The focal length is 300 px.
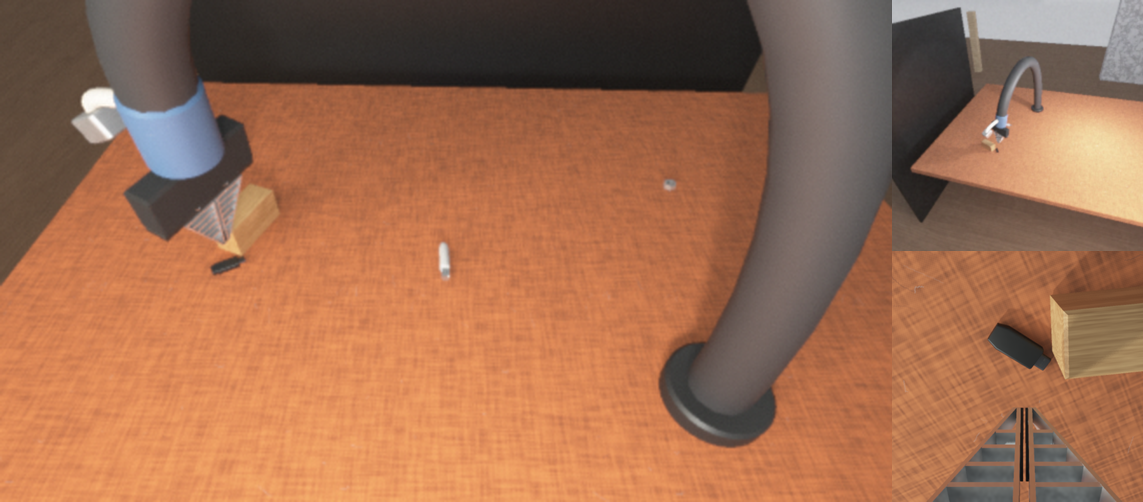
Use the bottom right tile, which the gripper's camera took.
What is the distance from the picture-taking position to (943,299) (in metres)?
0.15

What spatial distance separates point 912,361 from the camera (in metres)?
0.16

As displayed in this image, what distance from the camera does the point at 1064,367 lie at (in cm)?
12.8

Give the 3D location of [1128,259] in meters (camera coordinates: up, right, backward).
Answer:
(0.058, 0.055, -0.147)

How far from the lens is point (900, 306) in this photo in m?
0.15

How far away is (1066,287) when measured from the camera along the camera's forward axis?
0.495 feet

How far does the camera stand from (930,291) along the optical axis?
0.15 m

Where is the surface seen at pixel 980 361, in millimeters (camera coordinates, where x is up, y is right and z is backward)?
(8, -20, -166)

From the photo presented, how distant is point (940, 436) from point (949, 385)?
0.119 feet

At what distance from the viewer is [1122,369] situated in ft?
0.42

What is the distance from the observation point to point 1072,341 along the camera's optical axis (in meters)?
0.12

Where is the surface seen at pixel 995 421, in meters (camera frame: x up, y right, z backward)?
(-0.027, -0.014, -0.182)

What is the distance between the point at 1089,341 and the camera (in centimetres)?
12.2
